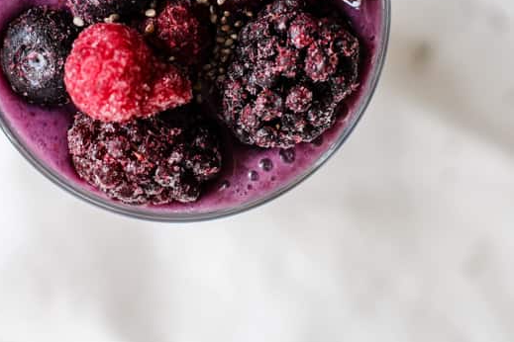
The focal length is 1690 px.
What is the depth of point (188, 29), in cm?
29.6
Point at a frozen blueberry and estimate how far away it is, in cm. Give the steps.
Position in the image: (38, 54)
Edge pixels: (35, 104), (40, 7)
Span in pixels = √((40 - 35)² + (104 - 7)²) = 97 px
Actual span ≈ 1.7 cm
Distance = focal length × actual span / span in pixels = 1690 × 1.7 / 97 = 29.6 cm
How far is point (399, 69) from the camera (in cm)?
39.8
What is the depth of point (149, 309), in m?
0.40
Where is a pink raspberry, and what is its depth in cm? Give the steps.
Position in the image: (121, 75)
Edge pixels: (68, 56), (189, 100)
Span in pixels = √((189 - 68)² + (100 - 56)²) = 129 px
Actual span ≈ 2.2 cm
Distance = focal length × actual span / span in pixels = 1690 × 2.2 / 129 = 28.8 cm
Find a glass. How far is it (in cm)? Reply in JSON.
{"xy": [262, 156], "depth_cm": 30.5}
